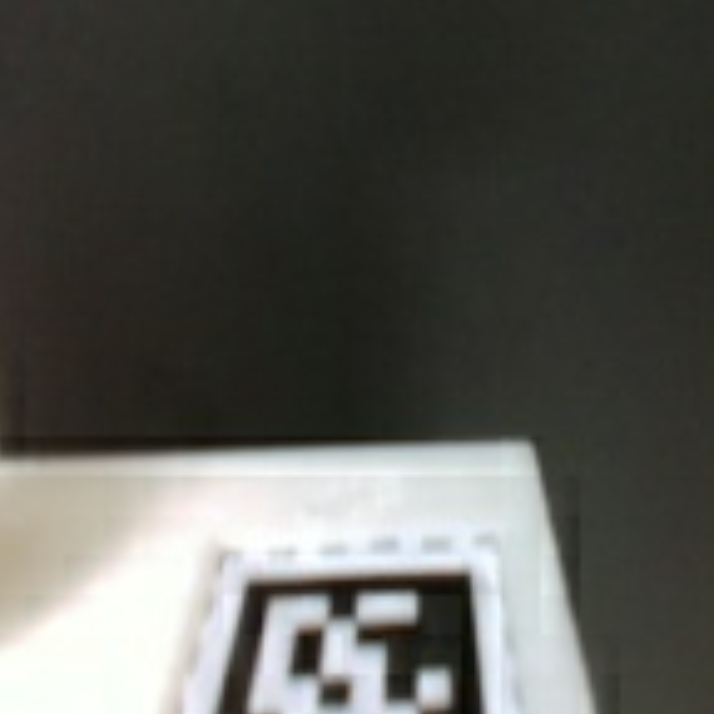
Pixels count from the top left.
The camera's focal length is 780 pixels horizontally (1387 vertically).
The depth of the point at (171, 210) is 12 cm.
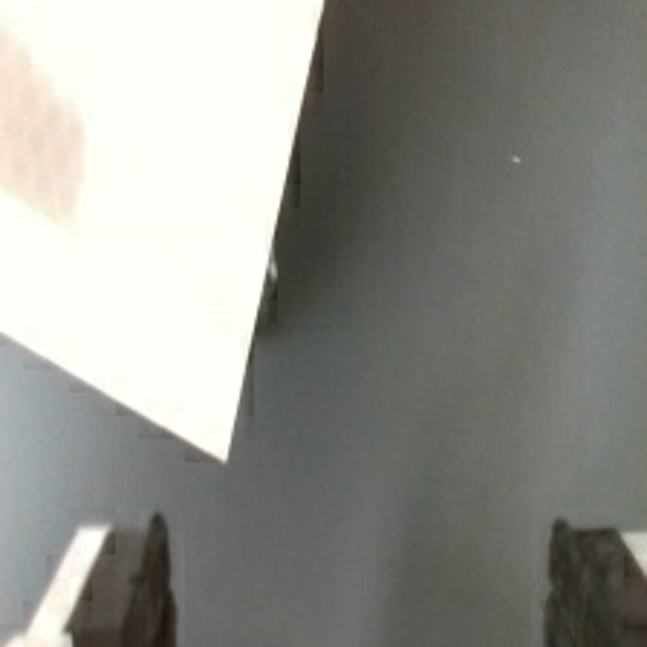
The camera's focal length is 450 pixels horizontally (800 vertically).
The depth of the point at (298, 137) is 14 cm.
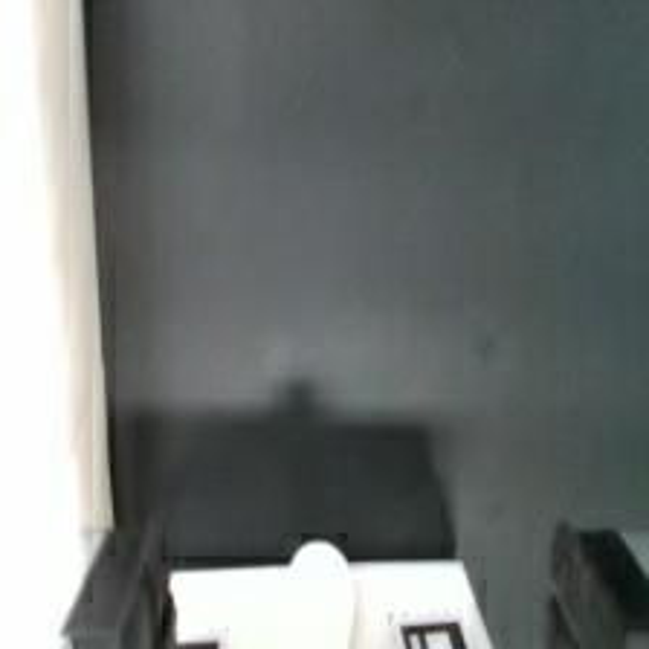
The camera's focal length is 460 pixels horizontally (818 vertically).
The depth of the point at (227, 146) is 12 cm.
